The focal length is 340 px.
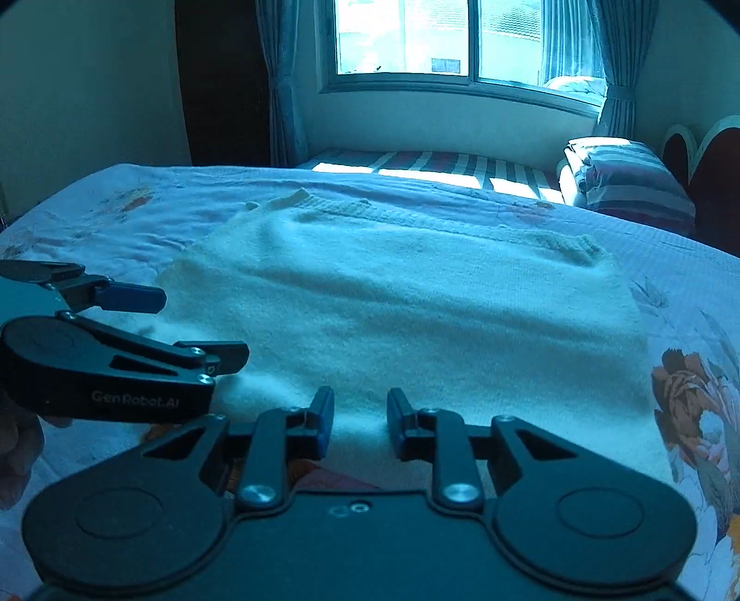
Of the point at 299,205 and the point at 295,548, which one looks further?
the point at 299,205

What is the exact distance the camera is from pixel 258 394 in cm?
15.9

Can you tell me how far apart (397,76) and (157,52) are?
5.905 ft

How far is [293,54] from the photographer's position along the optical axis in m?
1.561

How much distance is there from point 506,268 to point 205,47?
8.659ft

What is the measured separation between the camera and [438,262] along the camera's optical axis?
0.875ft

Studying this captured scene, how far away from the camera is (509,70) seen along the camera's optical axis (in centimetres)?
178.8

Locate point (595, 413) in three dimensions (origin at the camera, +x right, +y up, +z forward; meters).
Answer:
(0.133, -0.055, 0.158)

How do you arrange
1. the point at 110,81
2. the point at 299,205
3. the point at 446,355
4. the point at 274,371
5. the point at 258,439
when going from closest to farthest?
1. the point at 258,439
2. the point at 274,371
3. the point at 446,355
4. the point at 299,205
5. the point at 110,81

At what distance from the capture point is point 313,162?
1.685m

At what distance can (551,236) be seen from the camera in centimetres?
29.9

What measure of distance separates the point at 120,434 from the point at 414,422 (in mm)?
179

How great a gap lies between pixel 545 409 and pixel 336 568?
0.531 ft

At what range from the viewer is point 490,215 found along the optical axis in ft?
1.231

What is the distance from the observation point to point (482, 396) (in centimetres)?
17.4

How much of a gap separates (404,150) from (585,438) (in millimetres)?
1975

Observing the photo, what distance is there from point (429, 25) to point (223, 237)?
1983mm

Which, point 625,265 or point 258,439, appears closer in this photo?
point 258,439

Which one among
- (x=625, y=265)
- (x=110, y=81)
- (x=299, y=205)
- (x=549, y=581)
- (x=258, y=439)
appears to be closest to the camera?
(x=549, y=581)

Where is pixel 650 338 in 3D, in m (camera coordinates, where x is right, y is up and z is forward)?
(0.233, -0.018, 0.206)

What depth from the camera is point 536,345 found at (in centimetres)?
19.2

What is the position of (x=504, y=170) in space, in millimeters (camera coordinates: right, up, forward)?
(717, 732, 1529)

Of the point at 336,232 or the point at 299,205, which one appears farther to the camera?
the point at 299,205
